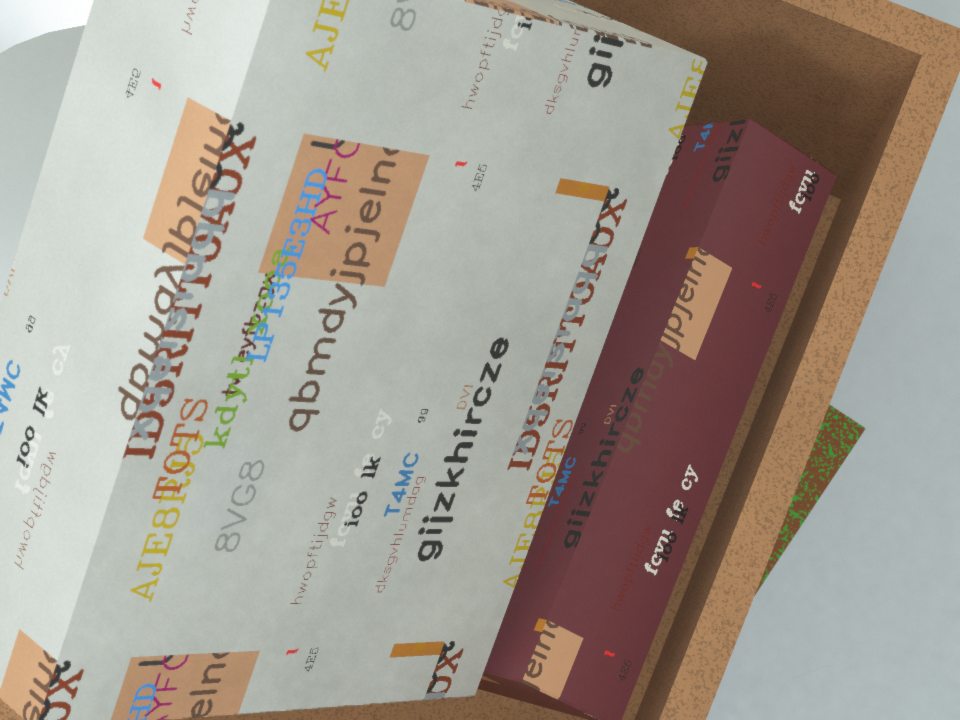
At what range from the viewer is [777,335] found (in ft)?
2.846

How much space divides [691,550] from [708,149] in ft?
0.581

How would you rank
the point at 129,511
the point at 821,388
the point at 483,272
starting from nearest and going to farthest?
the point at 129,511 → the point at 483,272 → the point at 821,388

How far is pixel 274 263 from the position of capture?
0.572 metres

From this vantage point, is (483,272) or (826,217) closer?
(483,272)

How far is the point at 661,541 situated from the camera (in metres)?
0.711

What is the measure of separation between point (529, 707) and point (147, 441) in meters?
0.309

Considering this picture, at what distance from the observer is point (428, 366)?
0.627 metres

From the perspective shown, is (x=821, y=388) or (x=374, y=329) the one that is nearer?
(x=374, y=329)

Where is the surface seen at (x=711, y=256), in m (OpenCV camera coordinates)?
(0.070, -0.031, 0.718)

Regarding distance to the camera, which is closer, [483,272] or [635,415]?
[483,272]

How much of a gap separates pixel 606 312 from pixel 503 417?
4.3cm

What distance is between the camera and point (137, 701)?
601 mm

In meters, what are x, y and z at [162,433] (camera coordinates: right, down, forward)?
(-0.076, 0.018, 0.570)

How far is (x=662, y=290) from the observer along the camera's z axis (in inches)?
28.39

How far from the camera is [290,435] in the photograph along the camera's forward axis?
1.971 ft

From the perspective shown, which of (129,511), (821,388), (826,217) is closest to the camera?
(129,511)

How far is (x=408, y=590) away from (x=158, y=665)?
0.281 feet

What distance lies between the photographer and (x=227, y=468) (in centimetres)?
59.0

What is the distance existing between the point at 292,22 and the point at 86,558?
138mm

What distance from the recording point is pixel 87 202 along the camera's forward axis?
0.578m

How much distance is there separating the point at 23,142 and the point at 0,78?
2.3 centimetres

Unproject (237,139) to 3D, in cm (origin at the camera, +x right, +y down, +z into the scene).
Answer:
(-5.6, -5.1, 54.8)
